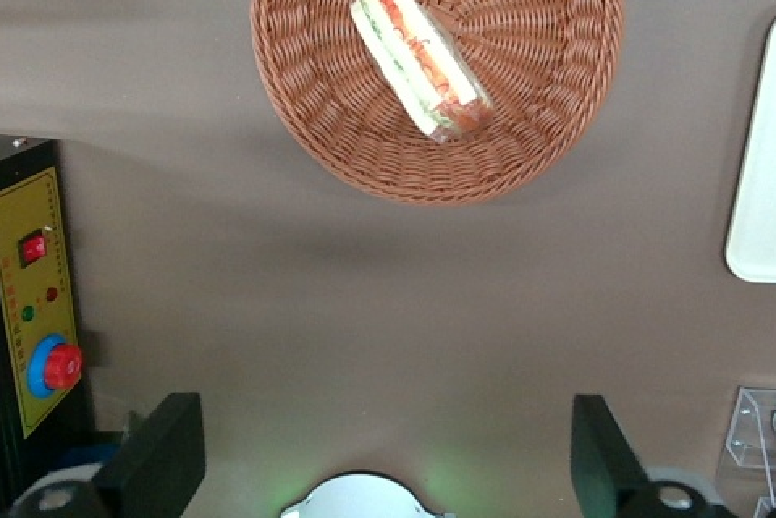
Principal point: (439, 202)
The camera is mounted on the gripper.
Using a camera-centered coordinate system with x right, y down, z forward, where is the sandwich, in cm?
(-1.8, -10.7, 46.3)

